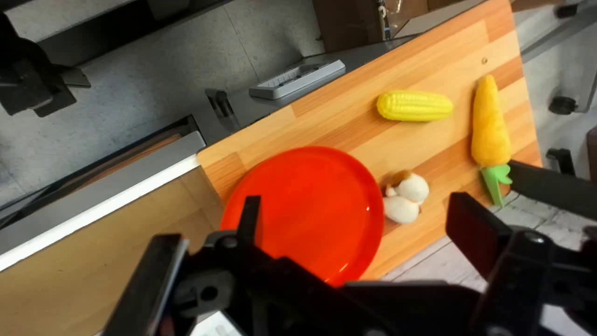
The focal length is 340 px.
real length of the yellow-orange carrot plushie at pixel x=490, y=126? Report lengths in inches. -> about 6.6 in
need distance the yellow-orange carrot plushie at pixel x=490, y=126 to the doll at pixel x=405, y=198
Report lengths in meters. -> about 0.133 m
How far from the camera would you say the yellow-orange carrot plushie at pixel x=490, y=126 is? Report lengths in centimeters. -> about 39.6 cm
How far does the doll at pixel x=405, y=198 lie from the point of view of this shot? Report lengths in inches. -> about 14.8 in
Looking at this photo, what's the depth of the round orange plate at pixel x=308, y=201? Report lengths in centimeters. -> about 36.9 cm
